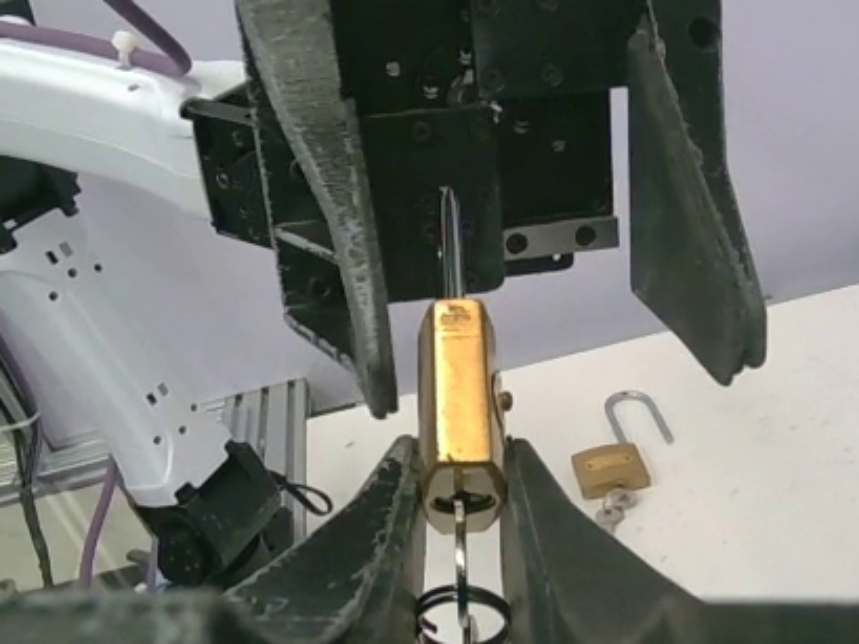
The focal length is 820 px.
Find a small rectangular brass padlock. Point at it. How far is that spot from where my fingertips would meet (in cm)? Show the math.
Where the fingertips would meet: pixel (465, 455), depth ≈ 14.9 cm
Small rectangular brass padlock: pixel (612, 466), depth ≈ 67.5 cm
Ahead = object depth - fingertip depth = 67.5 - 14.9 = 52.6 cm
Right of the fingertips ≈ 11.6 cm
Down from the fingertips ≈ 7.2 cm
Total distance = √(ahead² + right² + down²) = √(52.6² + 11.6² + 7.2²) = 54.3 cm
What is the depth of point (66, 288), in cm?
47.2
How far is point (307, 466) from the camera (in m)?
0.774
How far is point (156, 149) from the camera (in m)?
0.348
